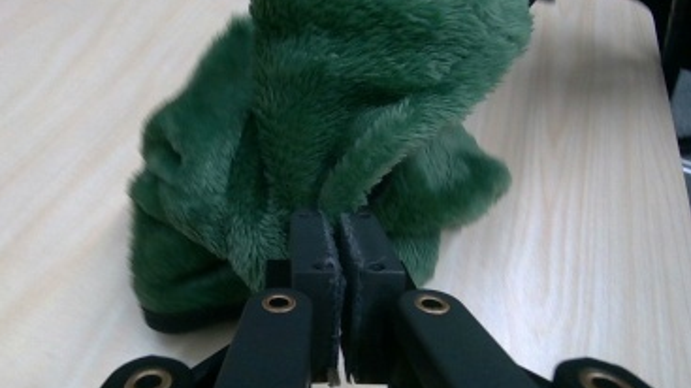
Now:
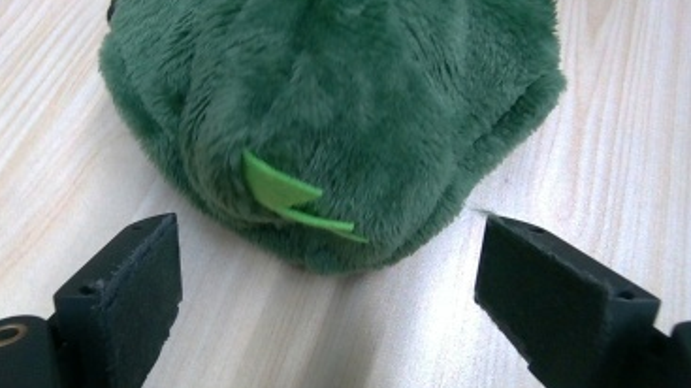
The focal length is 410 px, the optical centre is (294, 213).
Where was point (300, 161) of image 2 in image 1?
moved
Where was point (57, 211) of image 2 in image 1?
[63, 273]
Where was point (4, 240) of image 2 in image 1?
[9, 296]
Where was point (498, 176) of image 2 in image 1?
[475, 260]
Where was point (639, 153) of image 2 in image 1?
[604, 245]
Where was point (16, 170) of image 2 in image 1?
[31, 233]
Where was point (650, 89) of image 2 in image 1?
[608, 190]
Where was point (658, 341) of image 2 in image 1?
on the gripper
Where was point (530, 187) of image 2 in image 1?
[505, 271]
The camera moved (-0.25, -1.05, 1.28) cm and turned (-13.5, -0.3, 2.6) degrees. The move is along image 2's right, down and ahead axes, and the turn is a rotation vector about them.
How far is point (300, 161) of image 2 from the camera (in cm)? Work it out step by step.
In image 1: it moved, so can't triangulate
Estimated depth ~ 10.5 cm
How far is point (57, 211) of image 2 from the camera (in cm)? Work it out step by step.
In image 1: (63, 273)
Lens distortion: small
With the camera's turn undone = (63, 273) rotated by (13.5, 0.3, -2.6) degrees = (69, 186)
Disparity in y = 186 - 211 = -25 px
Pixels from centre = 186 - 213 = -27 px
Depth = (focal length * move down - pixels from centre * move ahead) / disparity = (410 * (-1.05) - (-27) * 1.28) / (-25) = (-430.5 - (-34.56)) / (-25) = -395.94 / (-25) = 15.8 cm
